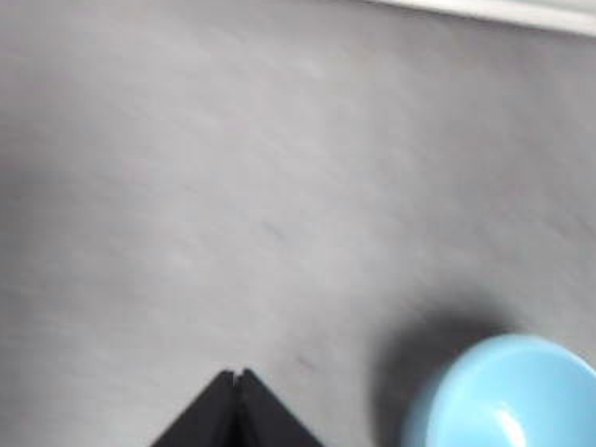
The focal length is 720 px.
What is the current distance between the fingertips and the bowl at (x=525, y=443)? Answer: 12.5in
